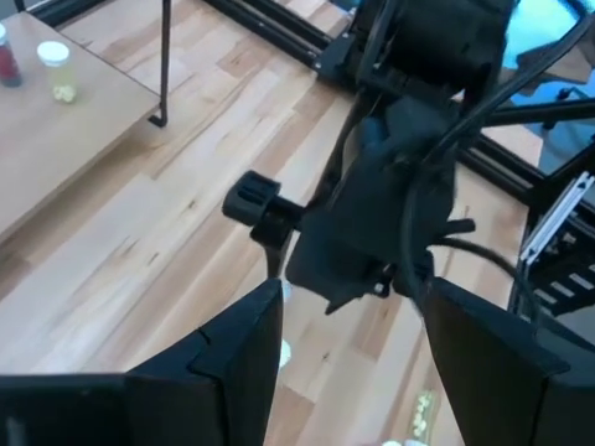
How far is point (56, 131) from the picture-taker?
1.409ft

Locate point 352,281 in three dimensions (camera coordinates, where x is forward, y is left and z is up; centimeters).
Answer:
(25.6, -3.6, -3.8)

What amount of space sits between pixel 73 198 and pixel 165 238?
0.106 metres

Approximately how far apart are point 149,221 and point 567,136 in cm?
242.3

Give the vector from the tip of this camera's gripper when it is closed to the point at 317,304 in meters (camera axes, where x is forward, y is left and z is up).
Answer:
(0.356, -0.009, -0.074)

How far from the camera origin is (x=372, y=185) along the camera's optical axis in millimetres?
200

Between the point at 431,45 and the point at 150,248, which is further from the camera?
the point at 150,248

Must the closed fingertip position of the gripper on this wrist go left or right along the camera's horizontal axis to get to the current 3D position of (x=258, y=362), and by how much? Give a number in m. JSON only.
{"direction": "left", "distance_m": 0.023}

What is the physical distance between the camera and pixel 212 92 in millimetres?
574

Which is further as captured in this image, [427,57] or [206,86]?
[206,86]

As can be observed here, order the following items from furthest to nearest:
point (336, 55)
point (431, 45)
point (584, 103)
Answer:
point (336, 55), point (584, 103), point (431, 45)

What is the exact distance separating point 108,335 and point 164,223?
0.432 ft

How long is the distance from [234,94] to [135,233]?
0.254 m

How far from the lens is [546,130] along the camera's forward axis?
6.962ft

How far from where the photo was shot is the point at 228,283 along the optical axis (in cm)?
45.0

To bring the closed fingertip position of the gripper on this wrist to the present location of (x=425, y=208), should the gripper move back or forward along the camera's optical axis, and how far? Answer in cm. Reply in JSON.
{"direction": "forward", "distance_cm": 9.5}

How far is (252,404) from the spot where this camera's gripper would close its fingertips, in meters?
0.043

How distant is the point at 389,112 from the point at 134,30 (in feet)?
1.700

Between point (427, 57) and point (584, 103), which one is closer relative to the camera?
point (427, 57)

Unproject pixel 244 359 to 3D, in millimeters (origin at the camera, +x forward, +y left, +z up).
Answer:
(69, 9, -24)

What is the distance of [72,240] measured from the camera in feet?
1.397

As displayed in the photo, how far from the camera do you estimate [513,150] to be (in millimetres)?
703

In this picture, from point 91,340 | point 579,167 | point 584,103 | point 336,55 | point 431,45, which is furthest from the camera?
point 336,55

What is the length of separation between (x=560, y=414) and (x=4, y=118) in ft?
1.689

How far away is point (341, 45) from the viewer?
0.662m

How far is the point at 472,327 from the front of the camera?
0.076 m

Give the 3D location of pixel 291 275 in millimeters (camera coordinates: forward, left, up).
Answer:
(266, 3, -35)
